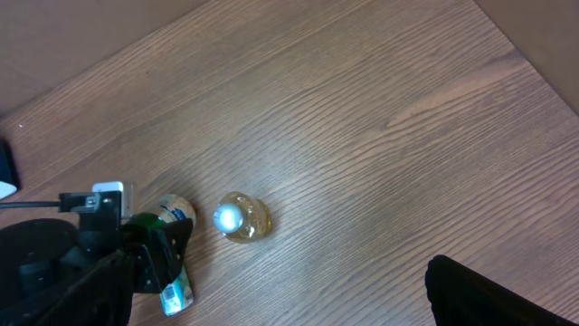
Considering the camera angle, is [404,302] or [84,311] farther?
[404,302]

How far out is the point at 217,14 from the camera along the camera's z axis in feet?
1.772

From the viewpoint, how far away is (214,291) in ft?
1.448

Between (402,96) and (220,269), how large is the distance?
1.309ft

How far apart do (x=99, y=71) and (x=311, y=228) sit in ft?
1.566

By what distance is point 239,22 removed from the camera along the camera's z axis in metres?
0.533

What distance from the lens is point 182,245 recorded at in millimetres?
378

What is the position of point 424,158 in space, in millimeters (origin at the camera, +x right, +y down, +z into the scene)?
(215, -4, 456)

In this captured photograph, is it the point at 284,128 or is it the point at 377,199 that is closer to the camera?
the point at 377,199

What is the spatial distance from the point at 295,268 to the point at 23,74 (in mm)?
547

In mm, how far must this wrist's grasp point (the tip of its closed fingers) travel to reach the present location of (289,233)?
363

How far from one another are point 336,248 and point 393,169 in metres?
0.150

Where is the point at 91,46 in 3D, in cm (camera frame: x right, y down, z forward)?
(-33.9, -20.0, 50.5)

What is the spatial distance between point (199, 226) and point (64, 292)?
412mm

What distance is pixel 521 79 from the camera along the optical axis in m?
0.470

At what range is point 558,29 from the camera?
0.415 m

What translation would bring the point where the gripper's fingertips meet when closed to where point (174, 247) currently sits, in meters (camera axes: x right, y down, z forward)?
(-0.136, 0.069, 0.258)

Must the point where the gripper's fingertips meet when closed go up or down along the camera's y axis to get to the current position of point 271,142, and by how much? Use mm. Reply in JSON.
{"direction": "up", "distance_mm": 66}

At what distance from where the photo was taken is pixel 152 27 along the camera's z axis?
53.5 cm

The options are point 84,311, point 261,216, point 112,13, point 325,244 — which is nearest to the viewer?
point 84,311

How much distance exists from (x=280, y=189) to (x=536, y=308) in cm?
40.6

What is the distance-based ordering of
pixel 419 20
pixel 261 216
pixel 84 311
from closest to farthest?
pixel 84 311, pixel 261 216, pixel 419 20

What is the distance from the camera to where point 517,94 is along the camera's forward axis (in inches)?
18.30

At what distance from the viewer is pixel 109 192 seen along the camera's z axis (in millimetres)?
306

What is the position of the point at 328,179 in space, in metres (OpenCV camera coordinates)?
(0.066, 0.028, 0.461)

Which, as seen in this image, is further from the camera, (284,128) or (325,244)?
(284,128)

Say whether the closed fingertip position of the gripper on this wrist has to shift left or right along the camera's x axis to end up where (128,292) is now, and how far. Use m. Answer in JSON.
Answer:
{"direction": "left", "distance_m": 0.048}
